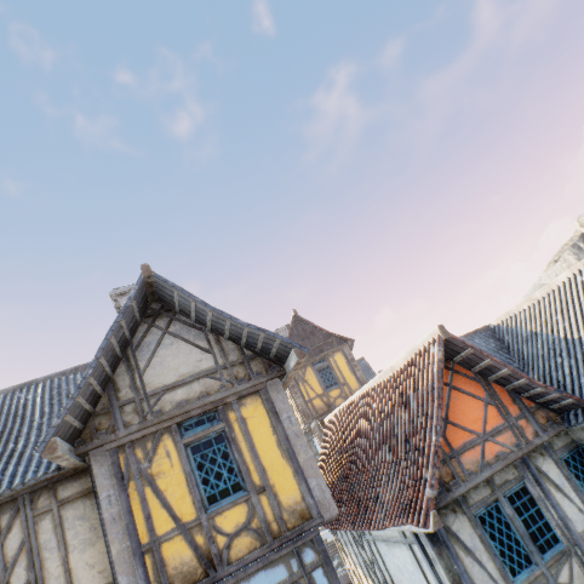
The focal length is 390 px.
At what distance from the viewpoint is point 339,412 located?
46.6 feet

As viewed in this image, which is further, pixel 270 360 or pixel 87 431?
pixel 270 360

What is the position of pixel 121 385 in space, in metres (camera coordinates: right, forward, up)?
(-3.57, 8.00, -1.99)

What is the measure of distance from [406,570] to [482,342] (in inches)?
268

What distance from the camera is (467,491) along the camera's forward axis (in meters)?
7.55

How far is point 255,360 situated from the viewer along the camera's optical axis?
8.89 metres

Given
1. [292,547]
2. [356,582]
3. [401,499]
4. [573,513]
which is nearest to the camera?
[292,547]

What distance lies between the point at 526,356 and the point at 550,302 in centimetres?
163

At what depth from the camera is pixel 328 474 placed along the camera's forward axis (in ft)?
43.4

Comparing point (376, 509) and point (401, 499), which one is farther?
point (376, 509)

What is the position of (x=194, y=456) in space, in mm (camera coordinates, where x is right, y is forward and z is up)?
(-1962, 7648, -3305)

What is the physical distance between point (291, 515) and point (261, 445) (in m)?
1.43

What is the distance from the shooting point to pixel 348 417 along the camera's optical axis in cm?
1305

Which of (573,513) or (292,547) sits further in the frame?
(573,513)

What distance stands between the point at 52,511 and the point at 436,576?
24.9ft

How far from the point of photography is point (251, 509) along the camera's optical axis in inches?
291

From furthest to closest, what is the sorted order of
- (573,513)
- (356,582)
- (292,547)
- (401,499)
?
(356,582)
(573,513)
(401,499)
(292,547)

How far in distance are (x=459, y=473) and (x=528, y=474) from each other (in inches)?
82.3

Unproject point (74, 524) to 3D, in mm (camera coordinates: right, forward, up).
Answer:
(-4252, 7400, -4547)

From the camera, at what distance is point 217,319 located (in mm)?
8450

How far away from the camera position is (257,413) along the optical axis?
8.32 m

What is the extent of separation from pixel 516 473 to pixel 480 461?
136 cm

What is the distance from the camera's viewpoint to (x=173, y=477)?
738 cm
